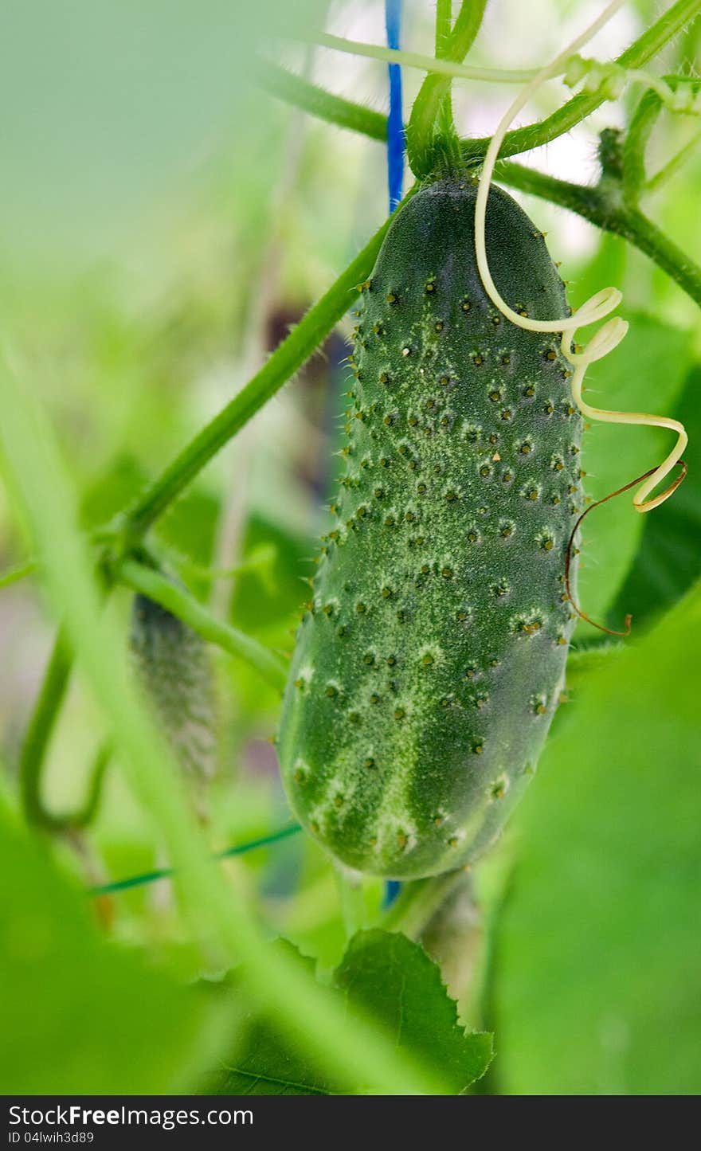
Of the spot at pixel <557, 948> and the cucumber @ <440, 553>, the camera is closer to the spot at pixel <557, 948>.
Of the spot at pixel <543, 885> and the spot at pixel <464, 573>, the one in front from the camera's view is the spot at pixel <543, 885>.
The photo places the spot at pixel <316, 89> at a depth of 27.4 centimetres.
The segment joining the spot at pixel <464, 573> and the cucumber @ <440, 553> has a length of 0.5 centimetres.
The distance of the spot at pixel <557, 948> from the spot at pixel <543, 885> is about 0.8 centimetres.
